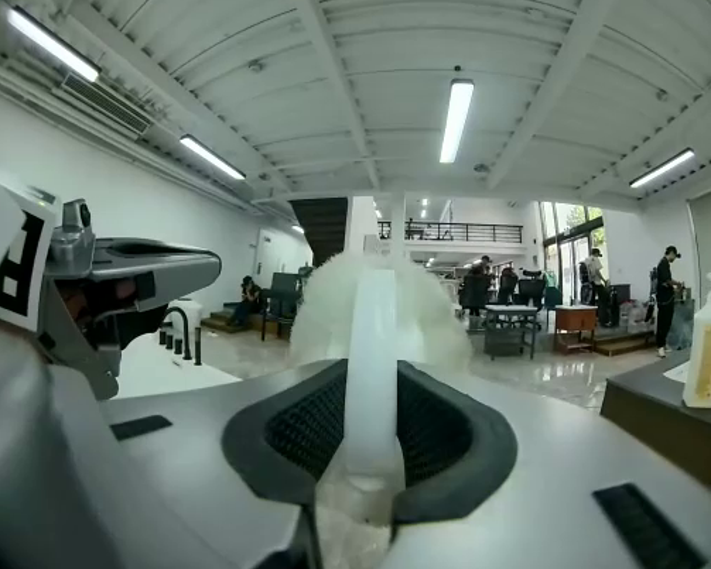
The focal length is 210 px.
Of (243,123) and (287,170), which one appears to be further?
(287,170)

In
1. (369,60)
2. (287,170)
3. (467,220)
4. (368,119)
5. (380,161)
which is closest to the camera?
(369,60)

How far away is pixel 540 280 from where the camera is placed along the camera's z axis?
3092 millimetres

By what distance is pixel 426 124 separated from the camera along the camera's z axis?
2.004m

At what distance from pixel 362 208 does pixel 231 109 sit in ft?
10.337

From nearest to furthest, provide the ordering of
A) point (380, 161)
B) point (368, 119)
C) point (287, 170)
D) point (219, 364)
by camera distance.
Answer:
point (368, 119)
point (219, 364)
point (380, 161)
point (287, 170)

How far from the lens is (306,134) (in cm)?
241.7

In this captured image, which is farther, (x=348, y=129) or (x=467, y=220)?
(x=467, y=220)

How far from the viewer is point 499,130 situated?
1.806 meters

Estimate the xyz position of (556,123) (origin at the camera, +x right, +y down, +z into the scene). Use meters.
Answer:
(2.260, -1.756, 1.386)

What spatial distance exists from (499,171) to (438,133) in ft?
3.706

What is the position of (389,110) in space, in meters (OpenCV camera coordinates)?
(0.345, -1.890, 1.862)

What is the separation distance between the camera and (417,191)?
3.344 meters

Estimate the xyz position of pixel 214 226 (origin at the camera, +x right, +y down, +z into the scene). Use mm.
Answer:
(-3069, -1164, 4091)

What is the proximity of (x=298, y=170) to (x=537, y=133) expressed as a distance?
12.134 ft

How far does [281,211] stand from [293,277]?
1.975 m

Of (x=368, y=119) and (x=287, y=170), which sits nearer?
(x=368, y=119)

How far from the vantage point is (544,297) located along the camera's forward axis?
10.488ft

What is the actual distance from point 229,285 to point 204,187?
2326mm

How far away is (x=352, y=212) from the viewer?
394.7 cm

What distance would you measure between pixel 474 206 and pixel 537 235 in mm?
2014

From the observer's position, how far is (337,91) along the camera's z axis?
149.8 centimetres

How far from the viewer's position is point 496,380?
2105 mm
